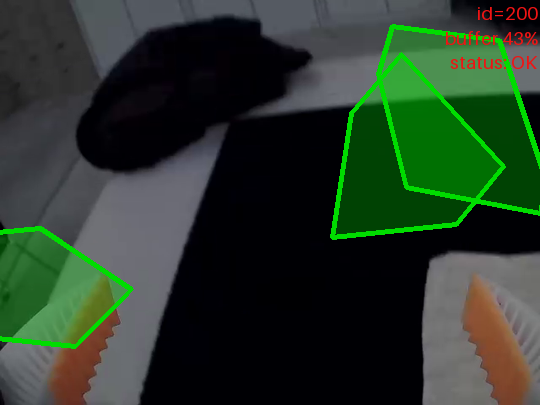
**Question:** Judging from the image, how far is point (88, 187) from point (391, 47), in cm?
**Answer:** 202.9 centimetres

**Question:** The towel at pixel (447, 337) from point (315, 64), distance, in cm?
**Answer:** 74.0 centimetres

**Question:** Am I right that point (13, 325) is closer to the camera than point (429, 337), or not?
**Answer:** no

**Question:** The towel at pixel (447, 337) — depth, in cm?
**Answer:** 38.4 centimetres

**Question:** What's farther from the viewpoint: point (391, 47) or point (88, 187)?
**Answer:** point (391, 47)

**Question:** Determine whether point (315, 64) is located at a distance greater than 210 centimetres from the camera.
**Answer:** no

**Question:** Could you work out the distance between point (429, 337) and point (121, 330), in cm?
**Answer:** 33.6 centimetres

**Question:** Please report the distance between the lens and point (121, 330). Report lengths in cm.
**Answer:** 48.8 centimetres

